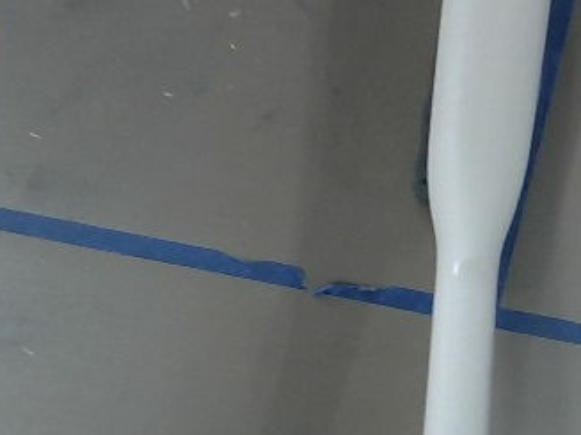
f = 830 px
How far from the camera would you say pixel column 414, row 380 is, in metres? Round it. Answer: Somewhere near 0.37 metres.
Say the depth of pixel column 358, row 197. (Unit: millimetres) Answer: Approximately 359 millimetres.
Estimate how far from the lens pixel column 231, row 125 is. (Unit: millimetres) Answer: 356 millimetres or so.
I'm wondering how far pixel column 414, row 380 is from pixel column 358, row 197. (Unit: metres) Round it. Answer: Looks like 0.09 metres.
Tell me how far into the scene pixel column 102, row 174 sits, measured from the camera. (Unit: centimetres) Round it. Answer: It's roughly 36 centimetres from the lens.
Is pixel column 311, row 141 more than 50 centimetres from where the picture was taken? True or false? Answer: false
